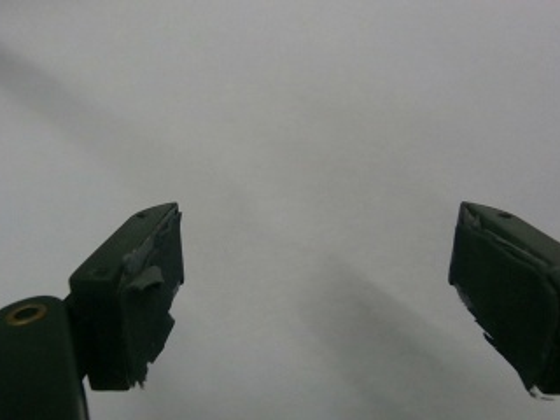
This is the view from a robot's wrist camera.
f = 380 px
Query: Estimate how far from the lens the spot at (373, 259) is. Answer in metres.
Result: 0.146 metres
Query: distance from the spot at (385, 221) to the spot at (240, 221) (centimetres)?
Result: 5.9 centimetres
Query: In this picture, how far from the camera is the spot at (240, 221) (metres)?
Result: 0.159 metres
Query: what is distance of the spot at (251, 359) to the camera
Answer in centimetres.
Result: 13.3 centimetres
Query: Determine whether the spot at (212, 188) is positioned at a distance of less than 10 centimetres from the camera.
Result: No
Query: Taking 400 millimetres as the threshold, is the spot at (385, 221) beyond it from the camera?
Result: No
